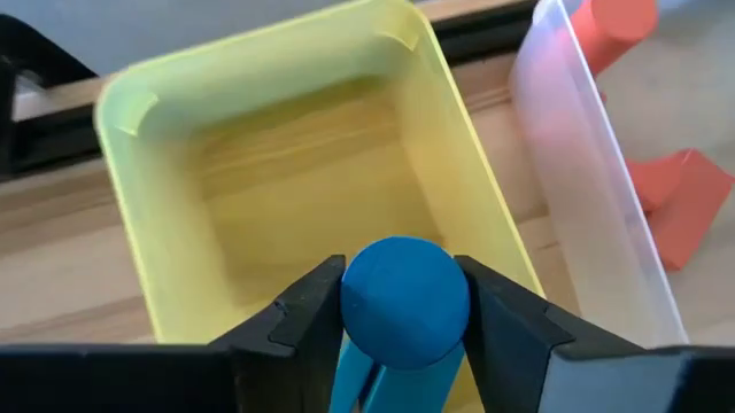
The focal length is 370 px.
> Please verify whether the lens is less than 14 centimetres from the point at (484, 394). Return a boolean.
True
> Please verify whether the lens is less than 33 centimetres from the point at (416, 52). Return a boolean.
True
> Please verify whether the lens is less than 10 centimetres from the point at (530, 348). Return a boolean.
True
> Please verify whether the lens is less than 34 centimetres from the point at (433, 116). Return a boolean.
True
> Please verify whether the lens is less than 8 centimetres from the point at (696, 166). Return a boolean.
False
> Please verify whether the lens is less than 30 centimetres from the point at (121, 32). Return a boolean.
True
